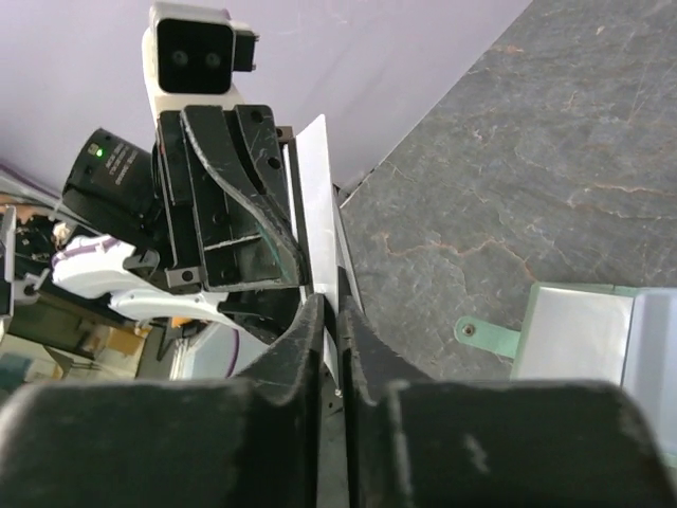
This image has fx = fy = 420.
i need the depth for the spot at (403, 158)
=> Around 59.2 centimeters.
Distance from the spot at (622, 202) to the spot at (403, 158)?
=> Around 32.1 centimeters.
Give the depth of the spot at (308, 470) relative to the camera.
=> Around 6.1 centimeters.
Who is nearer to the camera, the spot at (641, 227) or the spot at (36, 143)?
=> The spot at (641, 227).
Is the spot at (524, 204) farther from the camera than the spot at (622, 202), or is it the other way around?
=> The spot at (524, 204).
